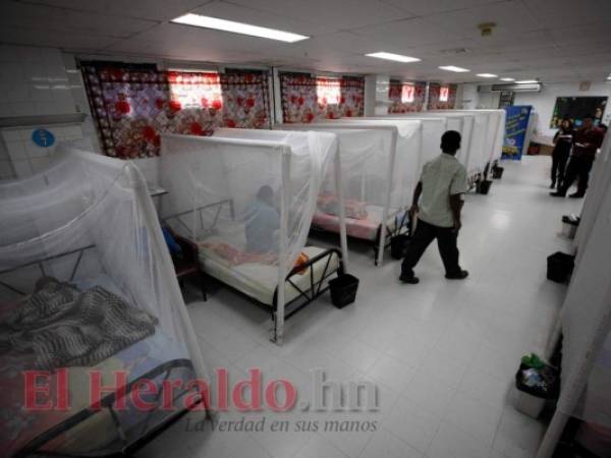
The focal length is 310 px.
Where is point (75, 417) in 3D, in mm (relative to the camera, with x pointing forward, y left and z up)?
(1400, 1038, -854)

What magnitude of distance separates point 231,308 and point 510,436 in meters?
2.43

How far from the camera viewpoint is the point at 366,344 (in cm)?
266

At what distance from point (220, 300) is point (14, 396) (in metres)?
1.77

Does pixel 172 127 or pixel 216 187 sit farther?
pixel 172 127

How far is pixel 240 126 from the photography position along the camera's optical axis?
189 inches

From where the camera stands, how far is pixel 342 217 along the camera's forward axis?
3062mm

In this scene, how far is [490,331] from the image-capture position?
2.77 meters

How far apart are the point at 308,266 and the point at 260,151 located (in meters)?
1.11

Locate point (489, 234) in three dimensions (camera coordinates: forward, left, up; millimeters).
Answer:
(4723, -2802, -85)

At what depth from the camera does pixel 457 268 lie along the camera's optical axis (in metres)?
3.51

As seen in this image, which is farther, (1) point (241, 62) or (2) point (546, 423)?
(1) point (241, 62)

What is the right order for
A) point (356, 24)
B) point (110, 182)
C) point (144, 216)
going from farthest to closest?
1. point (356, 24)
2. point (110, 182)
3. point (144, 216)

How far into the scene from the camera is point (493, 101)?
471 inches

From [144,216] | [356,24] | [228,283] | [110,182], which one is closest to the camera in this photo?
[144,216]

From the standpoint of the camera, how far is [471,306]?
311 centimetres

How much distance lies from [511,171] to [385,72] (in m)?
4.83

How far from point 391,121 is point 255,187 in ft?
8.54

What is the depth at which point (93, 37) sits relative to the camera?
251 cm

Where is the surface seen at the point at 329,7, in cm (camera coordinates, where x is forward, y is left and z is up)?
(202, -16, 145)

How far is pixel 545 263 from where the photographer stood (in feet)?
12.7

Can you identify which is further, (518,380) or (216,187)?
(216,187)

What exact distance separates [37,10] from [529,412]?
3874mm
